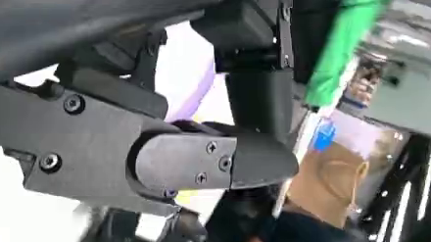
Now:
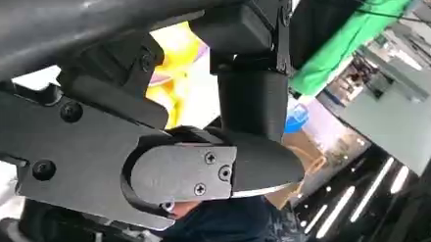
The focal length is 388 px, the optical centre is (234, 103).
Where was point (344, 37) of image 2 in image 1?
[339, 37]
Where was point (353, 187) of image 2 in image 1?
[408, 183]
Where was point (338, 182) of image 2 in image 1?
[391, 183]
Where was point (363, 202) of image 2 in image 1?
[425, 194]
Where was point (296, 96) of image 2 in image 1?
[314, 110]
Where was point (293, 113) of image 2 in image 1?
[319, 128]
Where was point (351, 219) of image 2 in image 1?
[419, 217]
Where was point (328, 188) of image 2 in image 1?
[384, 193]
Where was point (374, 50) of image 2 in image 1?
[376, 42]
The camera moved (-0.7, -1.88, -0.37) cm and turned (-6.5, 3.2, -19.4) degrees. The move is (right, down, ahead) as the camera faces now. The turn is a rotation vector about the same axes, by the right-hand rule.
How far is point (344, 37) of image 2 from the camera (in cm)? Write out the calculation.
Match in image 1: (339, 37)
Lens distortion: small
Corrected for the turn = (339, 37) rotated by (6.5, -3.2, 19.4) degrees = (342, 29)
Parallax in y = 29 - 37 = -8 px, too small to triangulate
Depth ≈ 97.2 cm
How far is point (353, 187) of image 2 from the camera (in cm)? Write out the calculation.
Match in image 1: (408, 183)
Lens distortion: small
Corrected for the turn = (408, 183) rotated by (6.5, -3.2, 19.4) degrees = (352, 185)
Parallax in y = 185 - 187 = -2 px, too small to triangulate
Depth ≈ 501.4 cm
